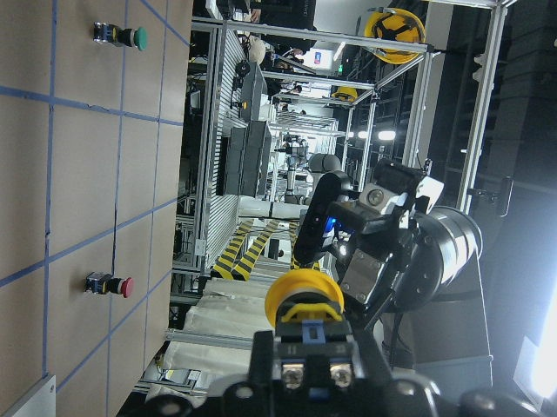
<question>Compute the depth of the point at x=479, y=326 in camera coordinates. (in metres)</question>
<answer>0.398 m</answer>
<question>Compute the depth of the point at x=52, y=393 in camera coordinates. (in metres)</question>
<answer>0.638 m</answer>
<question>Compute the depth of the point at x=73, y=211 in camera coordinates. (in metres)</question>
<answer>0.667 m</answer>
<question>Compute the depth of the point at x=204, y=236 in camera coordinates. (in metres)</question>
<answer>1.962 m</answer>
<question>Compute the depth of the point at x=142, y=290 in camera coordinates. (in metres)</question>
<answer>1.056 m</answer>
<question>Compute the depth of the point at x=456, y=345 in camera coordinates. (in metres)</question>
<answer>0.407 m</answer>
